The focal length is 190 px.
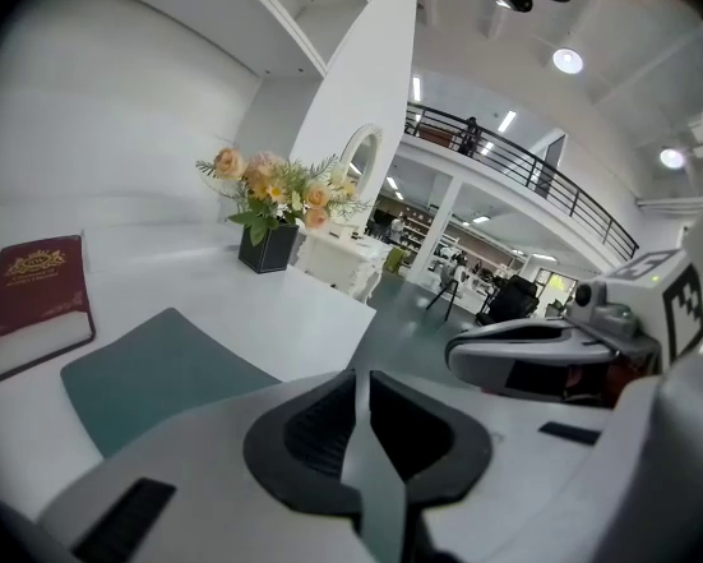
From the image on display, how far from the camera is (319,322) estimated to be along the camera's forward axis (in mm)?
349

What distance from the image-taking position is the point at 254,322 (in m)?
0.280

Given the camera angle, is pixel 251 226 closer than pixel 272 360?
No

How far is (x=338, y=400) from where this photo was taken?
0.270ft

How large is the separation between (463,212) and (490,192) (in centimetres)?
112.7

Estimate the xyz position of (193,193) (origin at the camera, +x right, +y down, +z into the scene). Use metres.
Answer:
(-0.479, -0.260, 0.461)

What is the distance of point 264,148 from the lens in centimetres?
46.1

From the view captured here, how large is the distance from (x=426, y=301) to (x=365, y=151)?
8.781ft

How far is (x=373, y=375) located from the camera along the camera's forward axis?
0.098m

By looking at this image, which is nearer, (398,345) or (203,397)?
(203,397)

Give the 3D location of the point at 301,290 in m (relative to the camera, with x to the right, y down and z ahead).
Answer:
(-0.113, 0.020, 0.430)

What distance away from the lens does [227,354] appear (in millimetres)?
208

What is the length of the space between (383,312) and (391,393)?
2.360 meters

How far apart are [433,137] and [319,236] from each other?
13.270 feet

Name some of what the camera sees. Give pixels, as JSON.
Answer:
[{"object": "dark red notebook", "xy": [29, 308]}, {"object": "grey-blue mat", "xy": [163, 377]}]

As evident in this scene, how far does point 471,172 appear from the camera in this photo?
120.70 inches

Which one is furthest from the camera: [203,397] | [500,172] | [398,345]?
[500,172]

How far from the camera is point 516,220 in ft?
11.461
